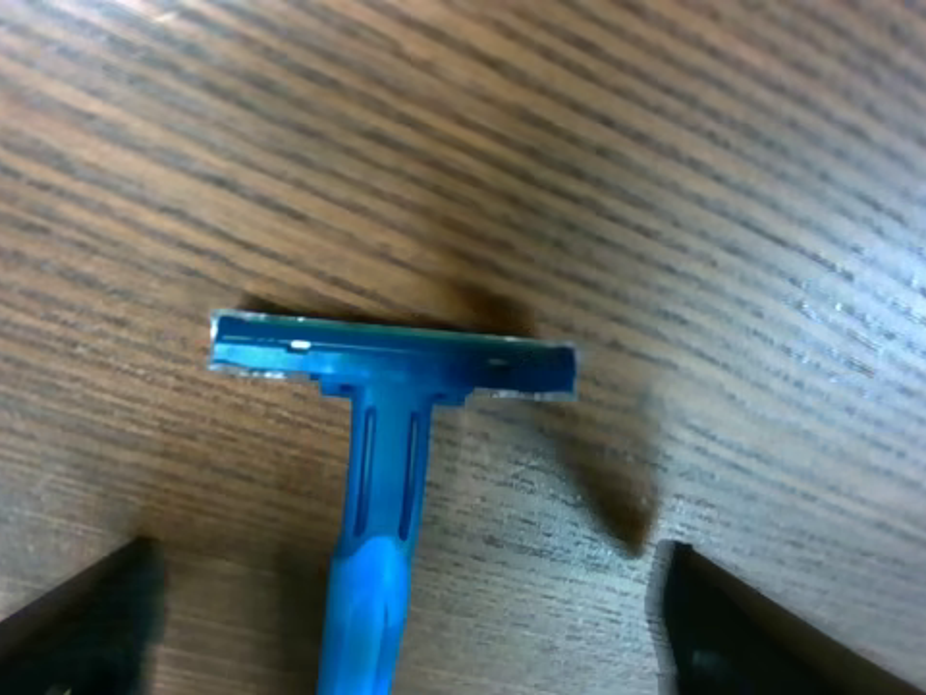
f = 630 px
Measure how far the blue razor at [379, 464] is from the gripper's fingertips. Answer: About 0.03 m from the blue razor at [379, 464].
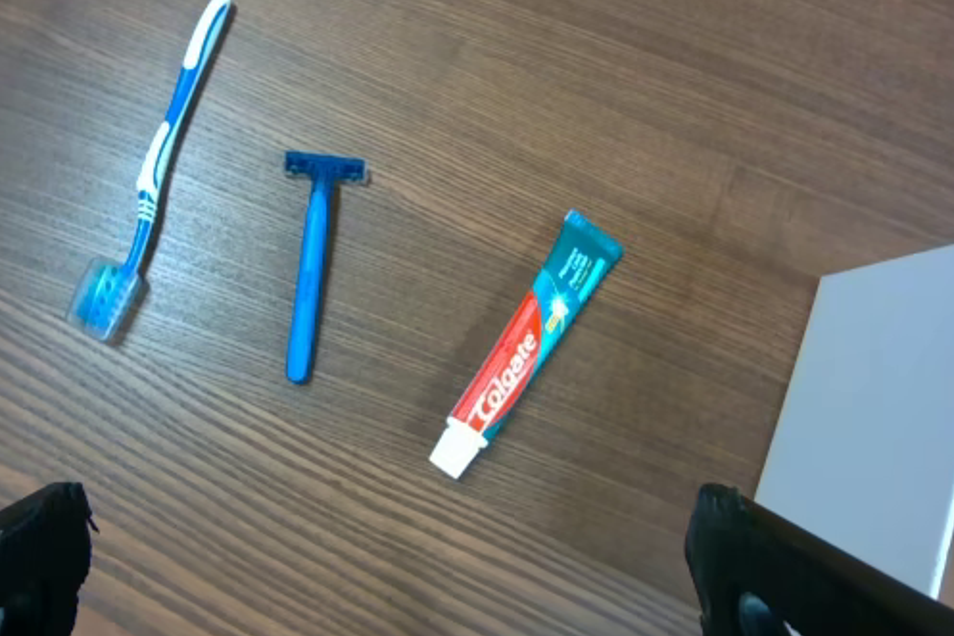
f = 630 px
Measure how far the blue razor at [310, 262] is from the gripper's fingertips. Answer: About 0.21 m from the blue razor at [310, 262].
